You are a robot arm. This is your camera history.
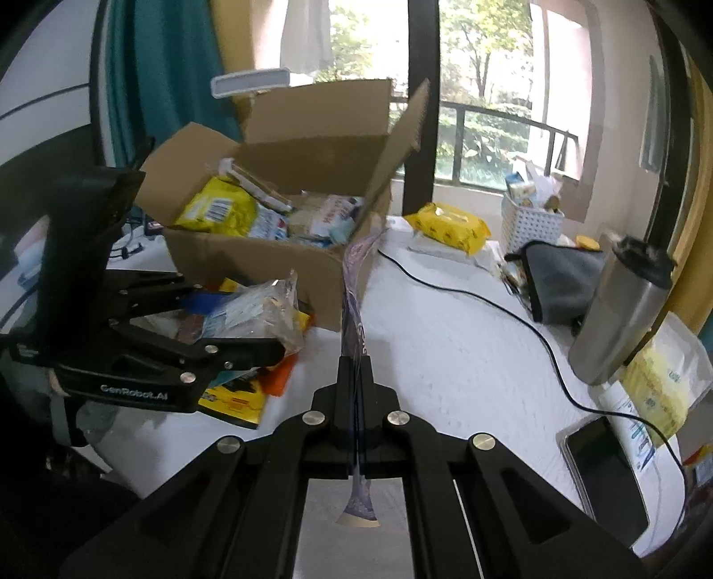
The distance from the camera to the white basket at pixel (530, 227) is 381 millimeters.
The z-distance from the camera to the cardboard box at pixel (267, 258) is 276 millimeters.
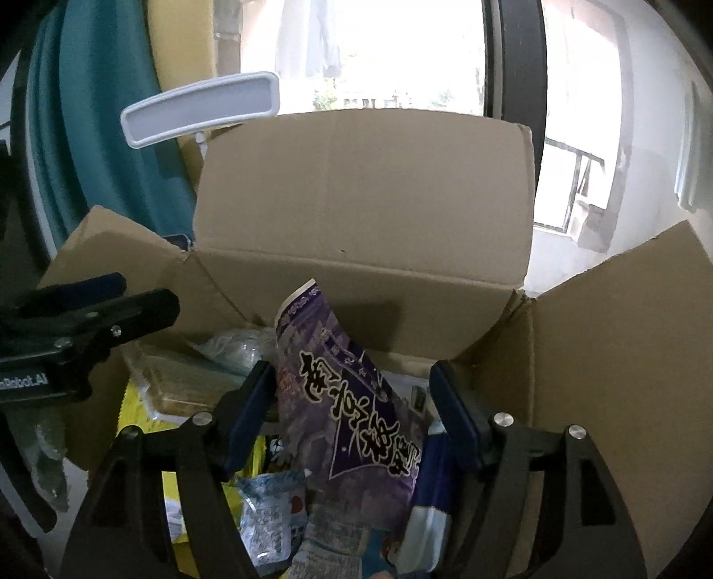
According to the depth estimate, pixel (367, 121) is 163 millimeters from the camera.
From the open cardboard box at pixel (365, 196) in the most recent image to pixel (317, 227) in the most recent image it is 38 millimeters.
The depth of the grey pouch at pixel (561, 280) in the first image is 315 millimeters.
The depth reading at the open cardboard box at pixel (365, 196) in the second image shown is 169 millimeters.
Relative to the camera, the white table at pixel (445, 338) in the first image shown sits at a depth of 307 millimeters.
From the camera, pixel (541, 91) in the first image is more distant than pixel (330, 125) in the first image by 897 millimeters.
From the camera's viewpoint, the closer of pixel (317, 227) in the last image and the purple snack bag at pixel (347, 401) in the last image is the purple snack bag at pixel (347, 401) in the last image.
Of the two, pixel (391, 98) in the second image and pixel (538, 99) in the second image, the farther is pixel (391, 98) in the second image.
